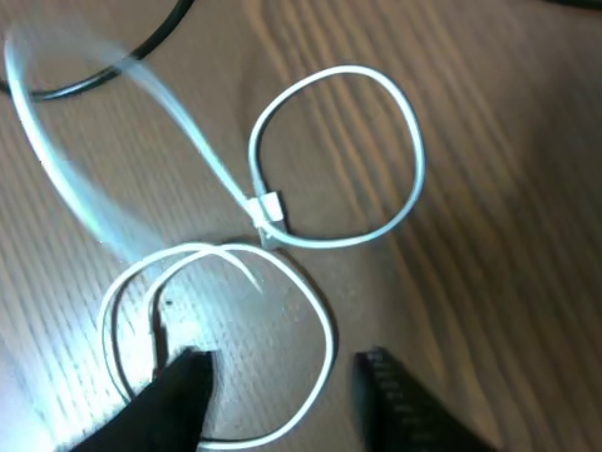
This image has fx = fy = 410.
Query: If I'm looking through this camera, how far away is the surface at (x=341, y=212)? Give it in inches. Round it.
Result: About 8 inches from the camera.
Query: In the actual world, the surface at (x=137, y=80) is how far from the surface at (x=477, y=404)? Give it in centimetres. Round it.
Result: approx 23 centimetres
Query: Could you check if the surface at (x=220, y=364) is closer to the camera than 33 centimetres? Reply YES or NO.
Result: YES
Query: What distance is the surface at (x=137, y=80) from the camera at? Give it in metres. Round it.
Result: Close to 0.20 metres.
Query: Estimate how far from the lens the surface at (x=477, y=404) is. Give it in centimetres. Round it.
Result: The depth is 19 centimetres.
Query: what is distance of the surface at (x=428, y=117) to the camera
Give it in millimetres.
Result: Approximately 197 millimetres.
